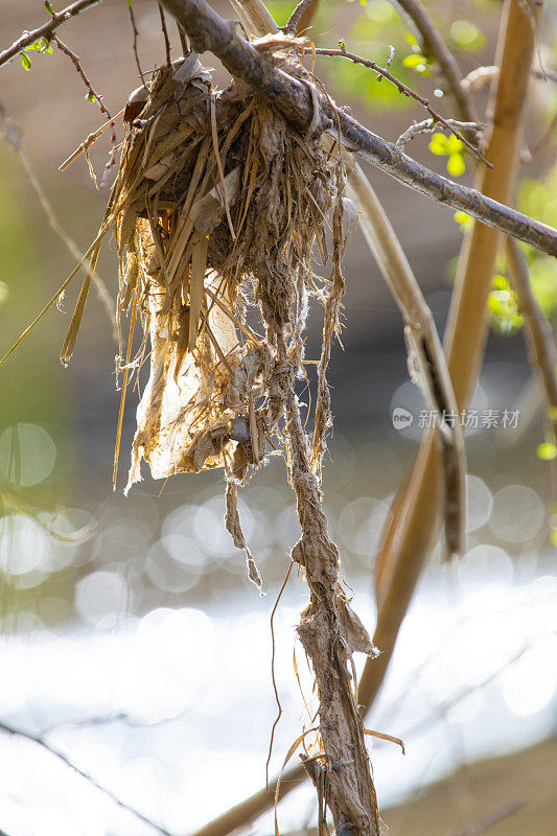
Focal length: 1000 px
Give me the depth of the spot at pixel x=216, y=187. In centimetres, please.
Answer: 43.1 cm.
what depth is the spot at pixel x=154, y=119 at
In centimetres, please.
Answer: 43.4 cm.
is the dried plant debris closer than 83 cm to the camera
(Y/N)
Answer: Y.
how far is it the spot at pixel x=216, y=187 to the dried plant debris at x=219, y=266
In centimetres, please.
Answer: 4.0 cm.
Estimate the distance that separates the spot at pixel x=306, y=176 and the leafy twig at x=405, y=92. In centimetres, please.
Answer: 7.5 cm.
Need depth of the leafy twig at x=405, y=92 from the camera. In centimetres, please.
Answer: 47.5 cm.
